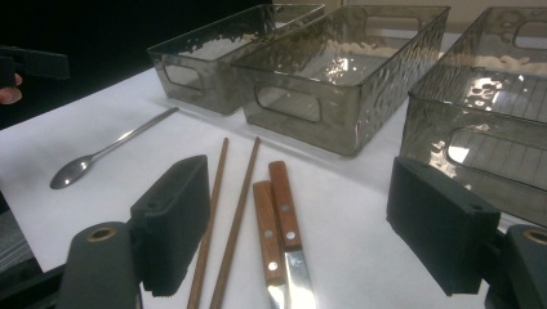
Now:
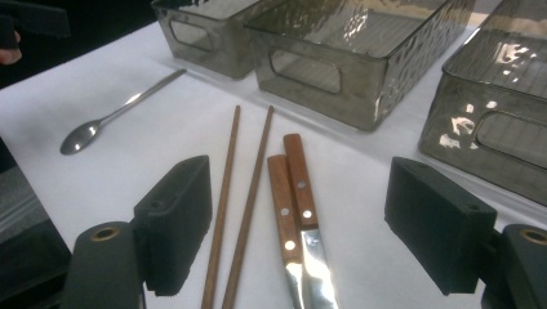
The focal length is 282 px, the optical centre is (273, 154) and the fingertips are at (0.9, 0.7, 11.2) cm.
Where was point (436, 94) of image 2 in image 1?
[407, 117]
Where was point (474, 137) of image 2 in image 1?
[445, 154]
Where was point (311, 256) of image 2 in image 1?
[294, 276]
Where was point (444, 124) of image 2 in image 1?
[417, 144]
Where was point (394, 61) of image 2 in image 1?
[367, 89]
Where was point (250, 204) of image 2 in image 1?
[236, 228]
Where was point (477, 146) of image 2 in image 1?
[450, 163]
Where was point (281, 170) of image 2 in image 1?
[266, 195]
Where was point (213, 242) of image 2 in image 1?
[197, 266]
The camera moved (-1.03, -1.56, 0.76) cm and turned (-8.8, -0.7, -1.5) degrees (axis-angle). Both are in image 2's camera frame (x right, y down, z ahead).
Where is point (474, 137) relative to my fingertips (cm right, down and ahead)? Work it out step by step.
Match in image 1: (445, 154)
Lens distortion: small
Corrected for the turn = (445, 154) rotated by (8.8, 0.7, 1.5) degrees = (452, 115)
Shift in x = 452 - 474 = -22 px
Pixels from centre = 452 - 273 = 179 px
Depth = (focal length × move right - pixels from centre × move ahead) / shift = (282 × (-1.03) - 179 × 0.76) / (-22) = (-290.46 - 136.04) / (-22) = -426.5 / (-22) = 19.4 cm
Right of the camera ≈ 14.0 cm
Down from the camera ≈ -1.2 cm
From the fingertips = (right, down, depth) - fingertips = (14.0, -1.2, 19.4) - (0.9, 0.7, 11.2) = (13.1, -1.9, 8.2) cm
Between the fingers? no
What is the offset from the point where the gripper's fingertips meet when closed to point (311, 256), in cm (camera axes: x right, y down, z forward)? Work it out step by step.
Match in image 1: (294, 276)
Lens distortion: small
Corrected for the turn = (294, 276) rotated by (8.8, 0.7, 1.5) degrees = (294, 228)
Shift in y = 228 - 256 = -28 px
Pixels from centre = 228 - 154 = 74 px
Depth = (focal length × move down - pixels from centre × move ahead) / shift = (282 × (-1.56) - 74 × 0.76) / (-28) = (-439.92 - 56.24) / (-28) = -496.16 / (-28) = 17.7 cm
Right of the camera = (x - centre x) × depth / focal length = (311 - 273) × 17.7 / 282 = 2.4 cm
Down from the camera = (y - centre y) × depth / focal length = (256 - 154) × 17.7 / 282 = 6.4 cm
From the fingertips = (right, down, depth) - fingertips = (2.4, 6.4, 17.7) - (0.9, 0.7, 11.2) = (1.5, 5.7, 6.5) cm
Between the fingers? no
